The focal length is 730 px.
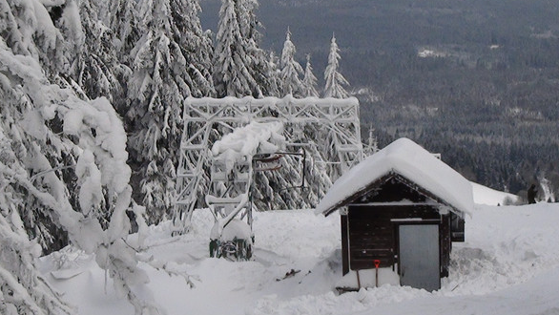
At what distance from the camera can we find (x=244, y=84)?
108ft

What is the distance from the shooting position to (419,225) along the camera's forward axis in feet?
61.9

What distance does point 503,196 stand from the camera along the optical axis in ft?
251

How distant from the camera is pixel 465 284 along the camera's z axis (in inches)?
728

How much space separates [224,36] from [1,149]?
91.7 feet

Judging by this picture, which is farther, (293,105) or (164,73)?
(164,73)

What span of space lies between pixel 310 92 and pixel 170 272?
1467 inches

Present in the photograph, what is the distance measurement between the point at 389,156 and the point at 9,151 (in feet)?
45.4

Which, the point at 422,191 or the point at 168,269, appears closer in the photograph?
the point at 168,269

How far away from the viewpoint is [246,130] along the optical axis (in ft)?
70.3

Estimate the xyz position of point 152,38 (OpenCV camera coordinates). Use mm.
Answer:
(-5060, -4728, 29124)

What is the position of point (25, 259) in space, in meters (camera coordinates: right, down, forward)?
(-1.65, 0.66, 4.82)

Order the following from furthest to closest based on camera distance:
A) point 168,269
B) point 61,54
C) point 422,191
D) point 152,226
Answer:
point 152,226
point 422,191
point 61,54
point 168,269

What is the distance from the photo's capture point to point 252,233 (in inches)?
825

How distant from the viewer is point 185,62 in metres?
30.0

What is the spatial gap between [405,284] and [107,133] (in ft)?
51.7

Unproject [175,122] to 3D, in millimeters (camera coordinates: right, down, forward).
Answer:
(-4191, -1415, 29716)

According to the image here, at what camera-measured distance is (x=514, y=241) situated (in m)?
21.9

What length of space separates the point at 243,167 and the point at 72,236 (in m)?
16.4

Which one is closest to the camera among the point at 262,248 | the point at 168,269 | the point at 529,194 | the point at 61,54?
the point at 168,269

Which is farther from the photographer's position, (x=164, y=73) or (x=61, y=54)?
(x=164, y=73)

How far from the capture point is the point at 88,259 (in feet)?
63.4

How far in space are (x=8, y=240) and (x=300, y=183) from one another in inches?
1209
